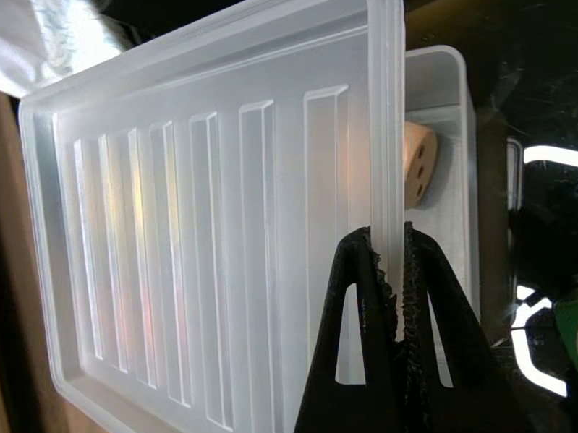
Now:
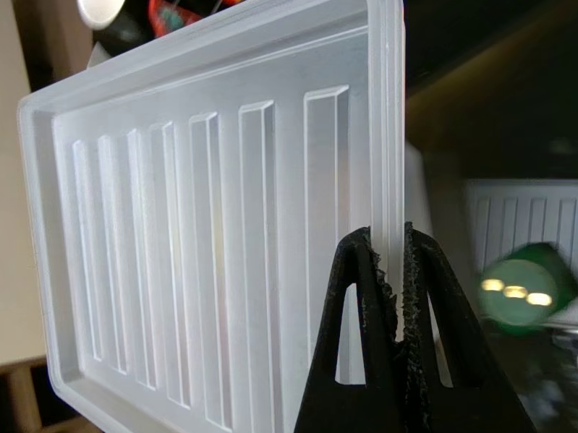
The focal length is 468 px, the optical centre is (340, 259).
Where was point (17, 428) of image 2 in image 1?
out of view
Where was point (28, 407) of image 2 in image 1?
out of view
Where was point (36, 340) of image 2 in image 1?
out of view
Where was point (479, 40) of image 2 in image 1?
out of view
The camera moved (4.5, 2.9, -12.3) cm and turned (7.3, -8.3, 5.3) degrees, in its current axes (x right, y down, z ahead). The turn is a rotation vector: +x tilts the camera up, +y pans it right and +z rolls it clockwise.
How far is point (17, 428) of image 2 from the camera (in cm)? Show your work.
Same point in image 1: out of view, so can't triangulate
Depth by eye: about 116.5 cm
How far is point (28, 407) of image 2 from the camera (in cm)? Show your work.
Same point in image 1: out of view, so can't triangulate
Depth by eye: about 114.8 cm
